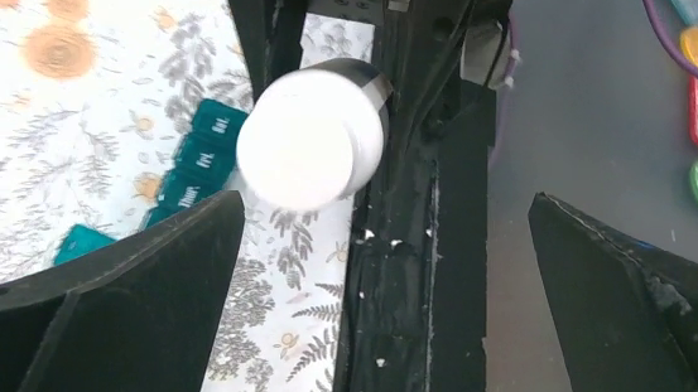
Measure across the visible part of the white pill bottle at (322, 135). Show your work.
True size ≈ 4.9 cm
Endpoints: (252, 112), (382, 155)
Apparent size = √((382 − 252)² + (155 − 112)²) = 137 px
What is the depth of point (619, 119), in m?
0.590
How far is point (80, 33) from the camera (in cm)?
36.1
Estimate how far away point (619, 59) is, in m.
0.628
